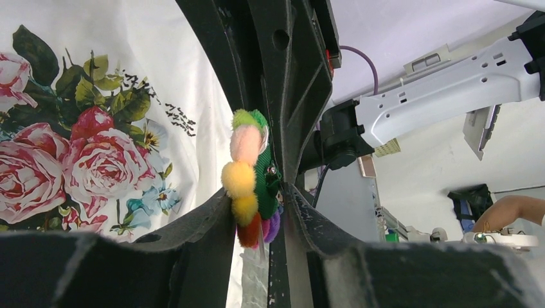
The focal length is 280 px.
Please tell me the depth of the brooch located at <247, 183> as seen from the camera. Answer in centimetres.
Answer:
It's roughly 11.7 centimetres from the lens.
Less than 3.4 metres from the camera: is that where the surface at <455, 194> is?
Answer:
Yes
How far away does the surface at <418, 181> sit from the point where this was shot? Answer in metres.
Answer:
1.984 metres from the camera.
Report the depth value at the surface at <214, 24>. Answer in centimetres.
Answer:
Roughly 13.9 centimetres from the viewpoint.
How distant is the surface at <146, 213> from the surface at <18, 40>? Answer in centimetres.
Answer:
About 17.2 centimetres.
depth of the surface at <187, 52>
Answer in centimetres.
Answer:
It's 36.7 centimetres away.
